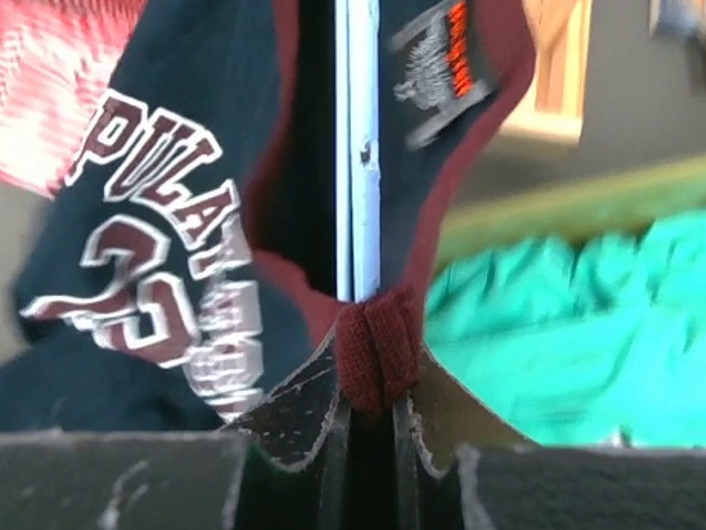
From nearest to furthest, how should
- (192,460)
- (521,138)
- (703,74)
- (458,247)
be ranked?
(192,460) < (458,247) < (521,138) < (703,74)

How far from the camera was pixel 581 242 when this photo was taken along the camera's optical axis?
0.35 meters

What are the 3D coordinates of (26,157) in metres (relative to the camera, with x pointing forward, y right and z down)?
(0.461, -0.245, -0.081)

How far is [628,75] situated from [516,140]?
130mm

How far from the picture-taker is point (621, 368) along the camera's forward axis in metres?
0.33

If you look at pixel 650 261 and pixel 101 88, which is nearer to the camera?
pixel 650 261

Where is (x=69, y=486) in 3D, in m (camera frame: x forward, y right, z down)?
(0.034, -0.015, 0.012)

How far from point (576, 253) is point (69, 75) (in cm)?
37.4

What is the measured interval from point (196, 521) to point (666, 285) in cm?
36.5

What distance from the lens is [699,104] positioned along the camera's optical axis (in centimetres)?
46.9

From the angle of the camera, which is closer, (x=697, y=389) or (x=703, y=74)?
(x=697, y=389)

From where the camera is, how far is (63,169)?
462 millimetres

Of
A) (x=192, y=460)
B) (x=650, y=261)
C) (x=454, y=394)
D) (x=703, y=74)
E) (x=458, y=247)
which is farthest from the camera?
(x=703, y=74)

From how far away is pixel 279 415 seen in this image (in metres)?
0.09

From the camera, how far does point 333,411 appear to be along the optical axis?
3.38 inches

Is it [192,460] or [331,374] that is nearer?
[192,460]

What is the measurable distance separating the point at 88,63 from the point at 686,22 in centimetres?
47.3

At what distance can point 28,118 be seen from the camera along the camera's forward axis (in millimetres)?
455

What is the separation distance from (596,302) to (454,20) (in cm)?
23.0

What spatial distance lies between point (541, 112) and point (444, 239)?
186 mm

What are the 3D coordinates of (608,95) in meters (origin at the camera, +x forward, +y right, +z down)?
(0.474, 0.211, -0.139)

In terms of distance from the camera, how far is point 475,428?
7.9cm

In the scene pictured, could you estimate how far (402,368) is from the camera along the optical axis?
0.336 ft
